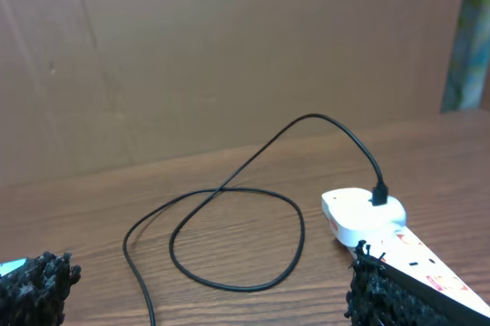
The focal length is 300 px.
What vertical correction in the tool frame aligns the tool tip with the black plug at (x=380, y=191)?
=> 7.7 cm down
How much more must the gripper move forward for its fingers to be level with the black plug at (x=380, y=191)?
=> 18.3 cm
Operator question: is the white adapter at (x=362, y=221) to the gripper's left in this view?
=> no
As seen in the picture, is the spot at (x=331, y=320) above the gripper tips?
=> no
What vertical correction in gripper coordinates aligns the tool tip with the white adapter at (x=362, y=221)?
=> 10.3 cm down
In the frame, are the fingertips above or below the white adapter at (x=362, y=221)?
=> below
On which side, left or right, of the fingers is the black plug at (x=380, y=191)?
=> right
